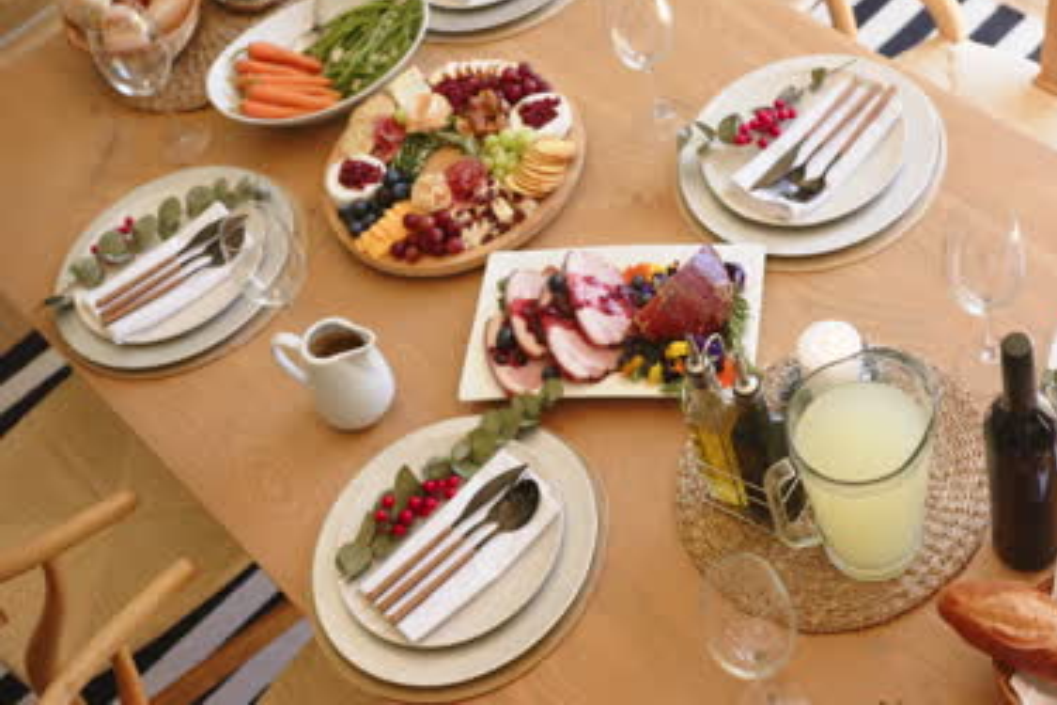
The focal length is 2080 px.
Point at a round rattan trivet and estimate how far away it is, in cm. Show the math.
Location: (813, 565)
Endpoints: (697, 568), (987, 503)
Span in pixels = sqrt((987 - 697)^2 + (568 - 503)^2) = 297 px
Actual span: about 31.8 cm
Distance from the camera = focal length * actual span / span in pixels = 2080 * 31.8 / 297 = 222.7 cm
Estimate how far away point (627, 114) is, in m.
2.765
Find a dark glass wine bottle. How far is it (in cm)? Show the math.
Location: (1024, 466)
Endpoints: (1016, 334), (1030, 568)
Span in pixels = sqrt((1030 - 1016)^2 + (568 - 334)^2) = 234 px
Actual span: about 22.9 cm
Distance from the camera = focal length * actual span / span in pixels = 2080 * 22.9 / 234 = 203.6 cm
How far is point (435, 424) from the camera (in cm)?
245.0
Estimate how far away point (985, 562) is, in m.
2.177
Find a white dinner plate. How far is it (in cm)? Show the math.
Location: (618, 258)
Endpoints: (469, 342), (762, 274)
Span in pixels = sqrt((762 - 469)^2 + (342 - 274)^2) = 301 px
Actual span: about 35.7 cm
Distance from the camera = focal length * actual span / span in pixels = 2080 * 35.7 / 301 = 246.7 cm
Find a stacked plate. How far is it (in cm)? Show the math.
Location: (483, 613)
Endpoints: (336, 652), (598, 497)
Span in pixels = sqrt((598 - 336)^2 + (652 - 497)^2) = 304 px
Actual span: about 33.1 cm
Distance from the camera = focal length * actual span / span in pixels = 2080 * 33.1 / 304 = 226.5 cm
